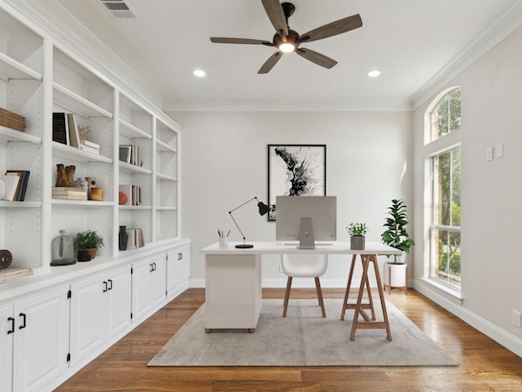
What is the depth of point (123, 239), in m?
3.402
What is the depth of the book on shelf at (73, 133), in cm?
253.3
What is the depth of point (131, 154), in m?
3.554
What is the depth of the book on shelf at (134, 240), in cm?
344.4
